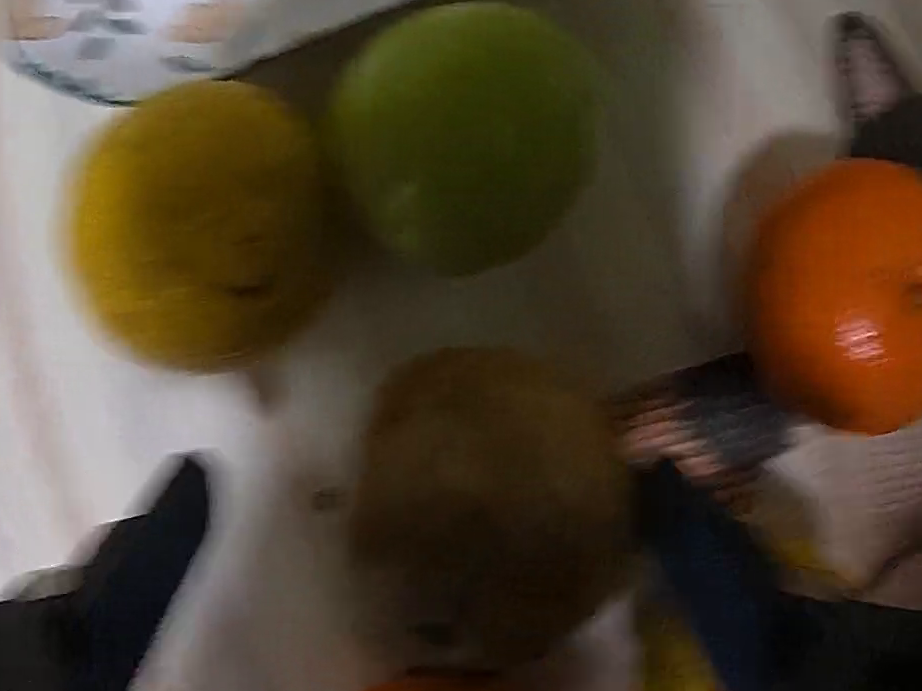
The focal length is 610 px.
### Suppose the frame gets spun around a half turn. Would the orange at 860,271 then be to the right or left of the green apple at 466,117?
left

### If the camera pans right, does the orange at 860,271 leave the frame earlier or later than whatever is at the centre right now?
later

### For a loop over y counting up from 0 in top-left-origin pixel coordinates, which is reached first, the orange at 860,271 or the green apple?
the green apple

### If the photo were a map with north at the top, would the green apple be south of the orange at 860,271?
no

